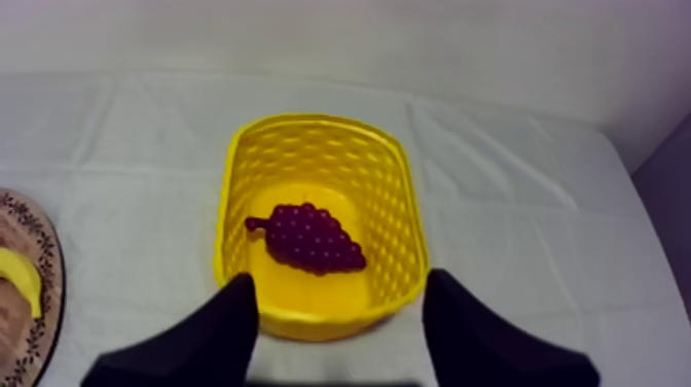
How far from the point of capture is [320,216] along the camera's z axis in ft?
1.36

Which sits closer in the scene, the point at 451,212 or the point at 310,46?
the point at 451,212

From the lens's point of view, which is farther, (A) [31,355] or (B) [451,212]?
(B) [451,212]

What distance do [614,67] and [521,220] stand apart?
390mm

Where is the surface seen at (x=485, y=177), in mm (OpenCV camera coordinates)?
(189, -26, 564)

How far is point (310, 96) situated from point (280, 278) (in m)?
0.30

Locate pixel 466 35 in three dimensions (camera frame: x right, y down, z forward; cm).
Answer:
(16.8, -24.5, 56.4)

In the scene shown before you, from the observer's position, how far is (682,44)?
568 mm

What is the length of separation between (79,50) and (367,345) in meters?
0.60

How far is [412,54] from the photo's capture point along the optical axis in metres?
0.58

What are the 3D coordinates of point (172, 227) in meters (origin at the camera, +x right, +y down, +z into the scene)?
(-0.209, 0.037, 0.419)

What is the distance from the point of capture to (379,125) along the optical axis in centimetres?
58.2

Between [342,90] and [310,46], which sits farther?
[342,90]

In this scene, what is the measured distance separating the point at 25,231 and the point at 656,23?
40.33 inches

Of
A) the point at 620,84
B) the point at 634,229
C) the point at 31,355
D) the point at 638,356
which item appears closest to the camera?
the point at 31,355

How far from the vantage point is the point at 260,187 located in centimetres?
44.6

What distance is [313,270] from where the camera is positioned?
16.35 inches

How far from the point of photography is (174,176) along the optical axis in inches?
18.03

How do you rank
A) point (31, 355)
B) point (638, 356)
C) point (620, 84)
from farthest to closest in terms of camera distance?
point (620, 84) → point (638, 356) → point (31, 355)

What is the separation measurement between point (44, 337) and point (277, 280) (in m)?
0.26

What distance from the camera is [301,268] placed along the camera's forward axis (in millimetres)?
417

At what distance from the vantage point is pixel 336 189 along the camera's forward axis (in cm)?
47.5

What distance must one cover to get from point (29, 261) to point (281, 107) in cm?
39.7
